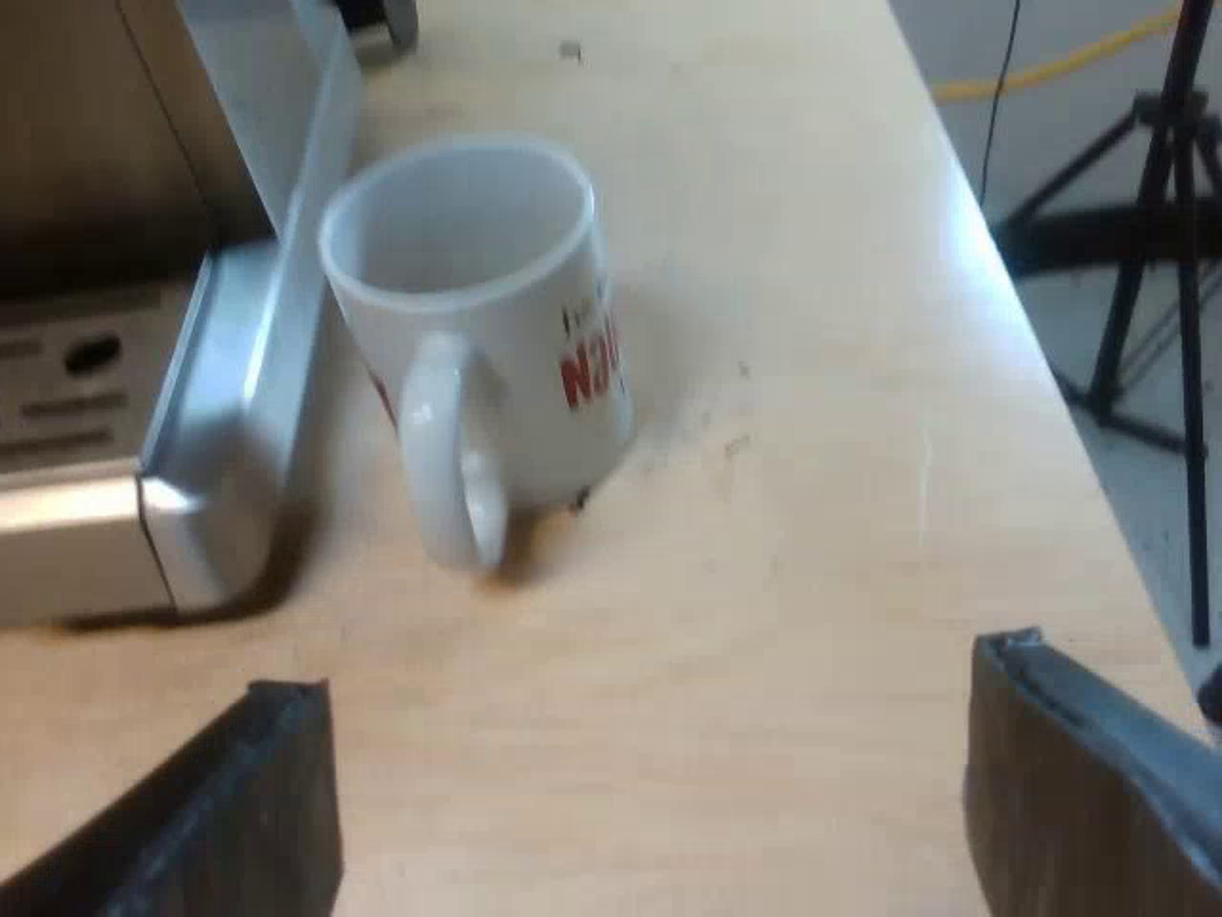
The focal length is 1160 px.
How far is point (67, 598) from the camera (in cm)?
36.0
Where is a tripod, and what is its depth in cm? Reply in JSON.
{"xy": [1119, 306], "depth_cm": 132.1}
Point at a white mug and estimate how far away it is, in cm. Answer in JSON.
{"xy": [487, 335], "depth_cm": 32.7}
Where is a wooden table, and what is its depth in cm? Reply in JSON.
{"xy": [802, 574], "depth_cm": 36.2}
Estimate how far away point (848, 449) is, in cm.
39.4
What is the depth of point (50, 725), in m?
0.357
